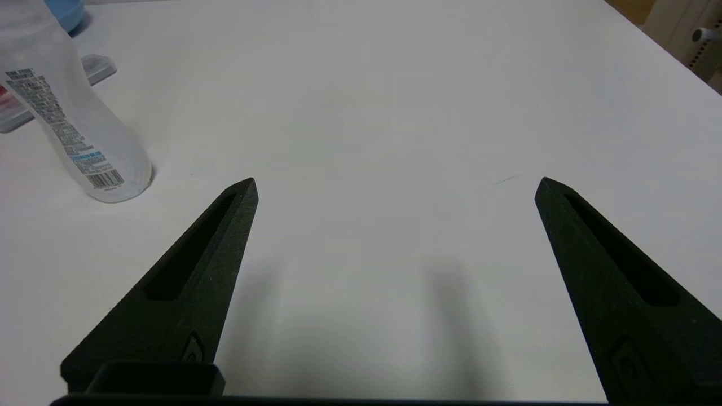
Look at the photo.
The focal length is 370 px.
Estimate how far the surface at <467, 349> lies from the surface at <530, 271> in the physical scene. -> Approx. 0.06 m.
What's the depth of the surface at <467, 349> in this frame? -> Approx. 0.18 m.
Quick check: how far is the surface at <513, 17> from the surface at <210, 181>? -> Approx. 0.40 m.
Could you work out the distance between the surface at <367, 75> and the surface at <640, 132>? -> Approx. 0.24 m.
